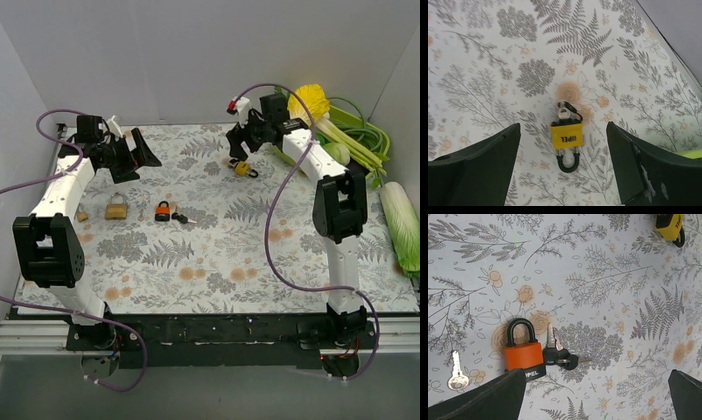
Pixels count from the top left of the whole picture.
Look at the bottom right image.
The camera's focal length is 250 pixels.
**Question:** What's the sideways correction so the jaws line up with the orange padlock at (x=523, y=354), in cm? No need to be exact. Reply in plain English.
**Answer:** The sideways correction needed to align the end effector with the orange padlock at (x=523, y=354) is 8 cm to the left.

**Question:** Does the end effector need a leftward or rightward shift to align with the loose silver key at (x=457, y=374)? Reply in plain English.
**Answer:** Compared with the jaws, the loose silver key at (x=457, y=374) is off to the left.

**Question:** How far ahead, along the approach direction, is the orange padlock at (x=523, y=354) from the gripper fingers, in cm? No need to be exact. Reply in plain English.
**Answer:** The approach depth from the fingertips to the orange padlock at (x=523, y=354) is about 9 cm.

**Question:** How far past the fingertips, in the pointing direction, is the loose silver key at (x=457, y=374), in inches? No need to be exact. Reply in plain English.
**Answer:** Projected onto the approach axis, the distance from the fingertips to the loose silver key at (x=457, y=374) comes to 2 in.

